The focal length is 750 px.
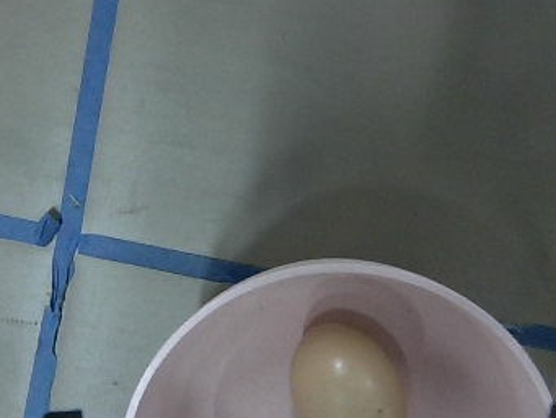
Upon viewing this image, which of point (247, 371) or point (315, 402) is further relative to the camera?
point (247, 371)

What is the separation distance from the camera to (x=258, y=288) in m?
0.25

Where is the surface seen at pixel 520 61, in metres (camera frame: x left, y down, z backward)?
(-0.098, -0.060, -0.305)

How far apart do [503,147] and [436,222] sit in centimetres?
4.1

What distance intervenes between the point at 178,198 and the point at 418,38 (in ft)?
0.39

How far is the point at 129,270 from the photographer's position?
32.2 centimetres

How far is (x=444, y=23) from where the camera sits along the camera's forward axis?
0.30 metres

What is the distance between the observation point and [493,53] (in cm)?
30.4

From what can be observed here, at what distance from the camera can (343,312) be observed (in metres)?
0.31

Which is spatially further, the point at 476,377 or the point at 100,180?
the point at 100,180

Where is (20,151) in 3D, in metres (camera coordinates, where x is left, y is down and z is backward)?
(0.108, -0.024, -0.314)

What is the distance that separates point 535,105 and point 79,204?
0.634 feet

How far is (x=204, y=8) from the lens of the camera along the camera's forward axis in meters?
0.30

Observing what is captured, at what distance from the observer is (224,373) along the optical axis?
31.5cm

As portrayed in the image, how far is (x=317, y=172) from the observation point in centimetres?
31.4

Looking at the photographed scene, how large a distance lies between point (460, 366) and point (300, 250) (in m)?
0.08

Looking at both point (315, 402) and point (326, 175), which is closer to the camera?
point (315, 402)

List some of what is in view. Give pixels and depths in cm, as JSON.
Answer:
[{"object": "egg", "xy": [346, 395], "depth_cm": 29.0}]
